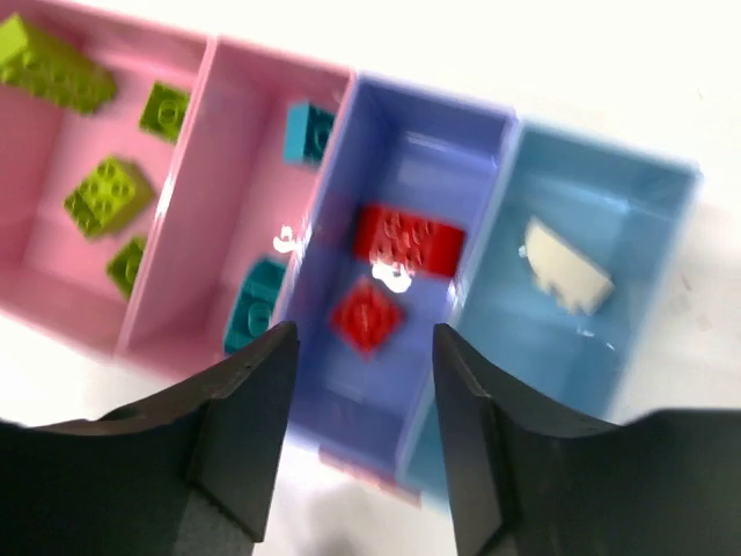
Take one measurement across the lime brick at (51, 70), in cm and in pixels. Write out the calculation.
True span ≈ 3.6 cm
Edges: (37, 96), (66, 43)
Apparent span = √((66 − 37)² + (96 − 43)²) = 60 px
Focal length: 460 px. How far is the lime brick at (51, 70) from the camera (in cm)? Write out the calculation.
Distance from the camera = focal length × true span ÷ apparent span = 460 × 3.6 ÷ 60 = 27.6 cm
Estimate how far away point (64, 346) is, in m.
0.313
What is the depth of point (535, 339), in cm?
25.5
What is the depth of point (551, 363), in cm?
25.3
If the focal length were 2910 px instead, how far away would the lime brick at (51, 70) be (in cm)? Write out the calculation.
Distance from the camera = focal length × true span ÷ apparent span = 2910 × 3.6 ÷ 60 = 174.6 cm
